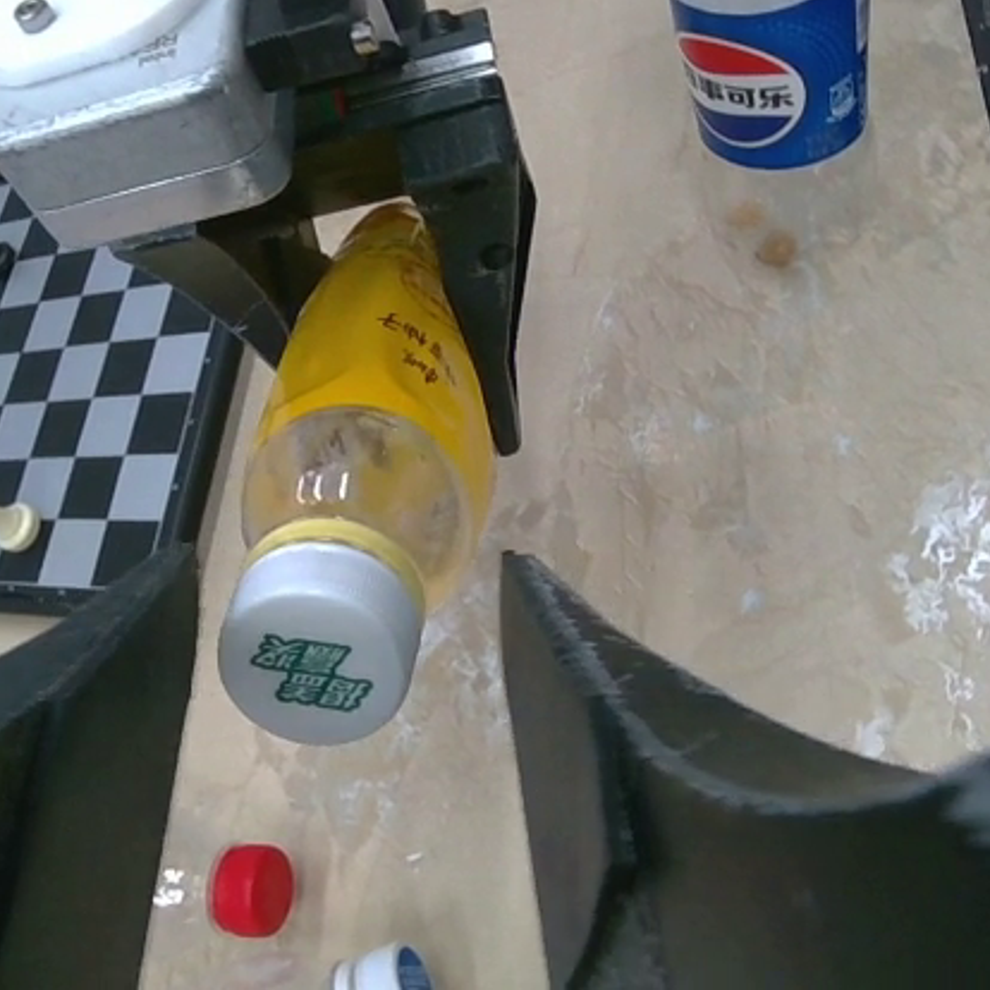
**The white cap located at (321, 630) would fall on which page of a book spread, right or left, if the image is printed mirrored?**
right

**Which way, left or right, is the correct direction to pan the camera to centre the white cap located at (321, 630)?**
left

